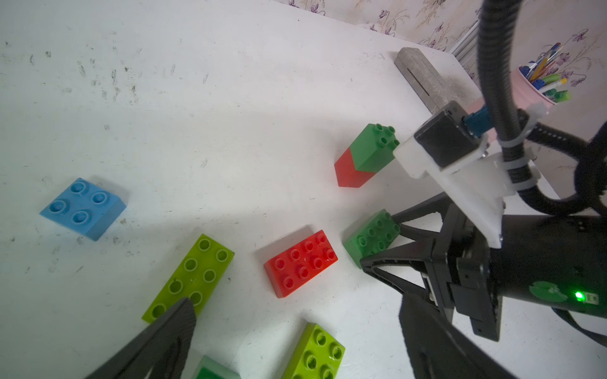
**After rotating the image 180 degrees, is the blue brick at pixel (85, 208) on the left or right of the green toy brick at pixel (376, 142)?**
right

**For a person standing opposite the camera and facing it, which side of the green toy brick at pixel (376, 142) is the blue brick at pixel (85, 208) on from their point of view, left or right?**
right

**If rows were numbered upward starting from the bottom edge, which of the blue brick at pixel (85, 208) or the lime green lego brick at pixel (197, 275) would be in a higher-numbered row?**
the blue brick

